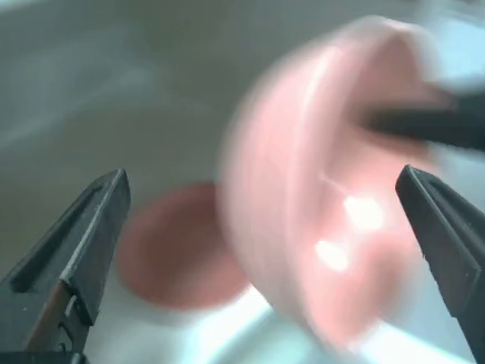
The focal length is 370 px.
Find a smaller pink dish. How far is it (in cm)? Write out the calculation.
Location: (179, 269)
Endpoints: (118, 275), (223, 238)
Span in pixels = √((223 - 118)² + (275 - 238)²) = 111 px
Actual span ≈ 10.7 cm
Distance = focal length × actual span / span in pixels = 370 × 10.7 / 111 = 35.7 cm
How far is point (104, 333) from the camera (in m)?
0.319
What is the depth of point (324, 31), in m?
0.365
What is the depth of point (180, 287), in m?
0.337
